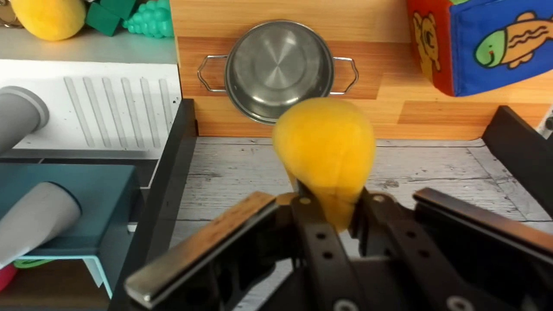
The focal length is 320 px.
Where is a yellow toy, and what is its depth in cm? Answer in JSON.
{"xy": [323, 135], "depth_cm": 14.4}
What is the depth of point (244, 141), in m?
0.356
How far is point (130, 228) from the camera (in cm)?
29.9
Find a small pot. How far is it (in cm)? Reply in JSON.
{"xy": [279, 67], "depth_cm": 30.8}
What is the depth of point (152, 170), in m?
0.357
